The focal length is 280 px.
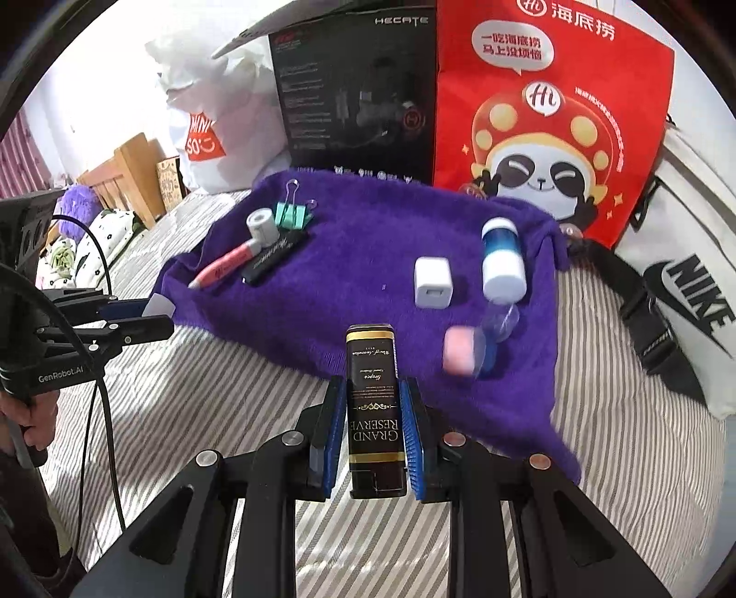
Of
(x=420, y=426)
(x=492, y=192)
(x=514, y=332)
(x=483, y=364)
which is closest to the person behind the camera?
(x=420, y=426)

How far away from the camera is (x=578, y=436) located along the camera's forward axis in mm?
149

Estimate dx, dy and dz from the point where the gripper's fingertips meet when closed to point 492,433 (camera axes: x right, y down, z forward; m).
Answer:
(0.067, 0.033, 0.012)

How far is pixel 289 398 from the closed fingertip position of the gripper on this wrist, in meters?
0.087

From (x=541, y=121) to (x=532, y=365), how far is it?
215 millimetres

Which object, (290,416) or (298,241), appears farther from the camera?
(298,241)

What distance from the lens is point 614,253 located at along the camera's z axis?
0.218 meters

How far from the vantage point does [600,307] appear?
213 mm

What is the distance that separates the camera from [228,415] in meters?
0.179

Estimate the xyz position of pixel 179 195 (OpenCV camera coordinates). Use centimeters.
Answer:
(-56.9, -34.0, 62.9)

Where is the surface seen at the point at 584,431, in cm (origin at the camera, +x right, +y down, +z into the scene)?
(15.4, 8.7, 15.0)

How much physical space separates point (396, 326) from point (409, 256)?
0.257 feet

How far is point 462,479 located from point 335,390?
0.060 metres

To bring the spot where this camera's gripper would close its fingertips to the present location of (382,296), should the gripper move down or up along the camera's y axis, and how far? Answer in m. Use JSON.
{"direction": "up", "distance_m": 0.049}

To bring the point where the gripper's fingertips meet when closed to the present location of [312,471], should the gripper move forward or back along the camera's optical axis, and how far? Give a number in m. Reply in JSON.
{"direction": "back", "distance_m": 0.061}

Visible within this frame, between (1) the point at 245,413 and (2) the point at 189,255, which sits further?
(2) the point at 189,255

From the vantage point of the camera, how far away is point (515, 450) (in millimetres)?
139

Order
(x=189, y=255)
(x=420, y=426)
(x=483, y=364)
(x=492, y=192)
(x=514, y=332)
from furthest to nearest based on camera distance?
1. (x=492, y=192)
2. (x=189, y=255)
3. (x=514, y=332)
4. (x=483, y=364)
5. (x=420, y=426)

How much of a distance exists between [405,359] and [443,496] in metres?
0.131

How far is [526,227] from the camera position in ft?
0.774

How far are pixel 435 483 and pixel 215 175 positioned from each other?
0.457 metres

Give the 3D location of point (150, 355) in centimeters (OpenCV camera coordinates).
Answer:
(-22.2, 4.3, 21.2)

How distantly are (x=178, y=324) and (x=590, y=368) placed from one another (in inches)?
14.83

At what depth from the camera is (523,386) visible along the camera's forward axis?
155 mm

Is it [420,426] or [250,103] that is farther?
[250,103]

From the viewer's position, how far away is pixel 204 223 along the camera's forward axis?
0.340 meters

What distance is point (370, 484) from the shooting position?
97 millimetres
